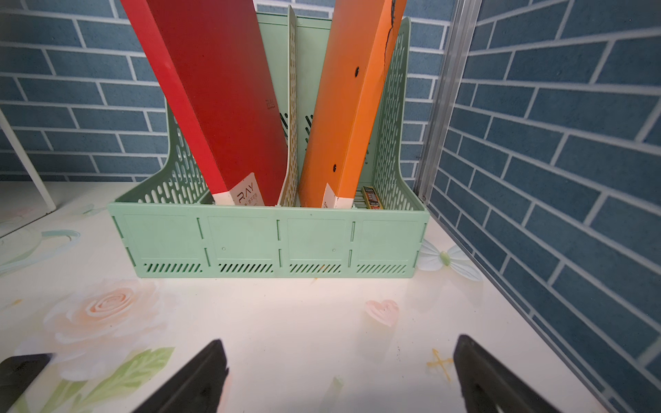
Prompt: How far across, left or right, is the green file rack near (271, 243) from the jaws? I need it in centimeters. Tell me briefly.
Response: It comes to 6.9 cm left.

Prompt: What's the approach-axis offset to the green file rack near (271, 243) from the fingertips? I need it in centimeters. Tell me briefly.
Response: The green file rack near (271, 243) is 15.3 cm ahead.

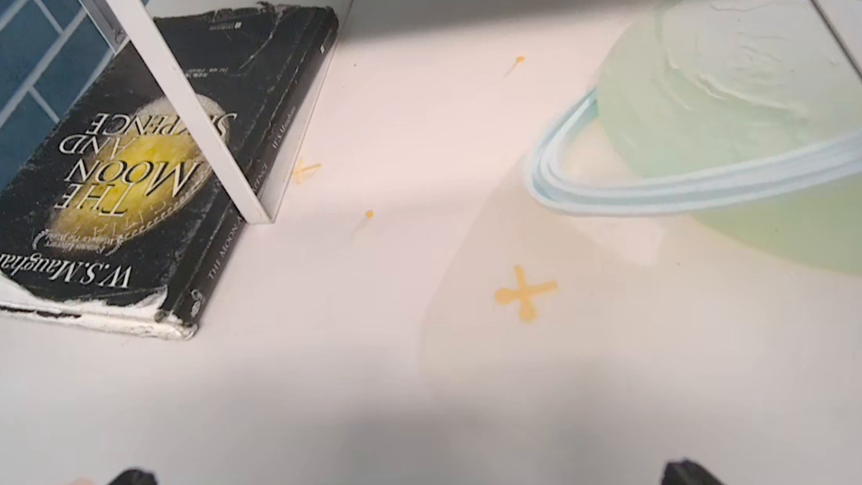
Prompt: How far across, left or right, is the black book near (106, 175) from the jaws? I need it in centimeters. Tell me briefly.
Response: It comes to 16.5 cm left.

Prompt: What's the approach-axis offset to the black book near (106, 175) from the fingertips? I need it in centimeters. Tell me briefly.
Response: The black book near (106, 175) is 19.4 cm ahead.

